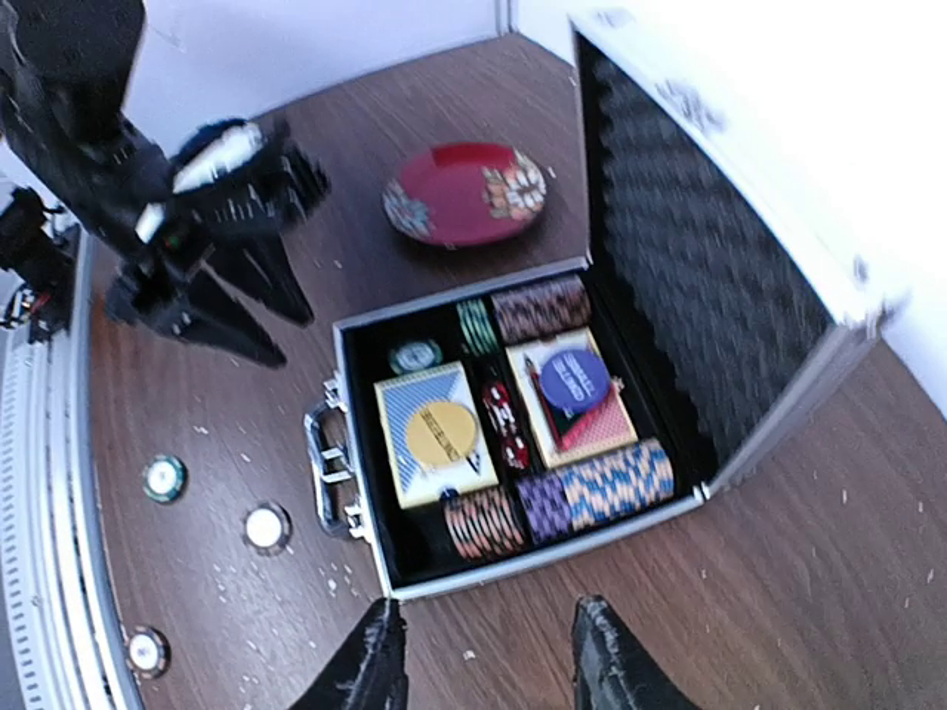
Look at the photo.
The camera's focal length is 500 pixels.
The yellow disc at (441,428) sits 236mm from the gripper's fingertips.
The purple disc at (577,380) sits 247mm from the gripper's fingertips.
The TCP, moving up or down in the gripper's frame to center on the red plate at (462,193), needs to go 39mm up.
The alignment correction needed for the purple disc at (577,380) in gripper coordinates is 62mm to the right and 62mm down.
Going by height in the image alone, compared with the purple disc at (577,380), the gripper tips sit lower.
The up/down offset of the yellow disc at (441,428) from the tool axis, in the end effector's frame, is 90mm down.
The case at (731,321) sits 178mm from the gripper's fingertips.
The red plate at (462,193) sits 442mm from the gripper's fingertips.
